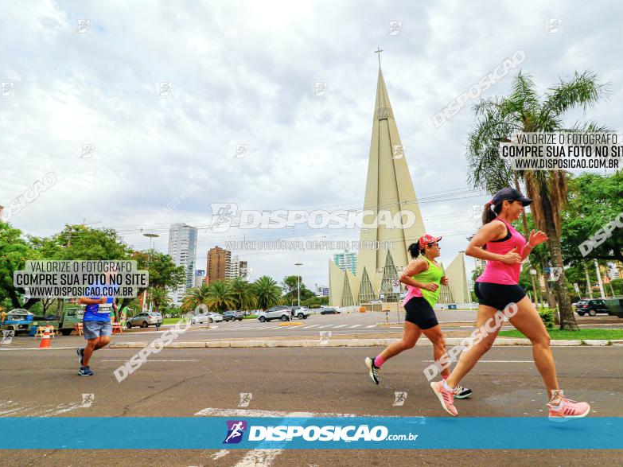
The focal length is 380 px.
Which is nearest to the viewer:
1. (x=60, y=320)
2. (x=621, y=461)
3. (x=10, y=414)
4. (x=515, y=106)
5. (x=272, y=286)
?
(x=621, y=461)

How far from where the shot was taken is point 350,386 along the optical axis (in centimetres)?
484

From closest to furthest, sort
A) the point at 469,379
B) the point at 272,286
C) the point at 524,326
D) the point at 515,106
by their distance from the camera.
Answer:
the point at 524,326 < the point at 469,379 < the point at 515,106 < the point at 272,286

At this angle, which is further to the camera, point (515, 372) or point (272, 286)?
point (272, 286)

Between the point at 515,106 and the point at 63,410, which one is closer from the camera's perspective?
the point at 63,410

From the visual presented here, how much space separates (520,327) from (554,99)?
39.9ft

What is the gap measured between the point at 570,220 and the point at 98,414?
22.6 m

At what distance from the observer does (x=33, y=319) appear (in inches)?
978

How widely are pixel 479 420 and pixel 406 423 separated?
25.7 inches

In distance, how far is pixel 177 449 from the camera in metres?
2.85

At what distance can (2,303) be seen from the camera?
136 feet

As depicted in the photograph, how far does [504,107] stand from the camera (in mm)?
12937

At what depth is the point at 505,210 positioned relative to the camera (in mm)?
3521

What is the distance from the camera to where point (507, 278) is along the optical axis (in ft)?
11.1

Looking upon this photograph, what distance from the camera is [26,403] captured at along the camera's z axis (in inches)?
179

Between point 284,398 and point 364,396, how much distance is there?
906 mm

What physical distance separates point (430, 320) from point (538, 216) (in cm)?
1053

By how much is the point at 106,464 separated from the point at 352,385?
118 inches

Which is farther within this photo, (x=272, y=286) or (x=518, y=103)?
(x=272, y=286)

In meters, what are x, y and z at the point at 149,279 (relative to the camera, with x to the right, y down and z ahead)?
(-14.73, 4.23, 34.62)

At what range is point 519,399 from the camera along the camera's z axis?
3.94m

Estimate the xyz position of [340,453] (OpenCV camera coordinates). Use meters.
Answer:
(0.21, 1.59, 2.70)

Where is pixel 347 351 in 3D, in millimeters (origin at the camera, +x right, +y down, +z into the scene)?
(850, 2784, 8841)
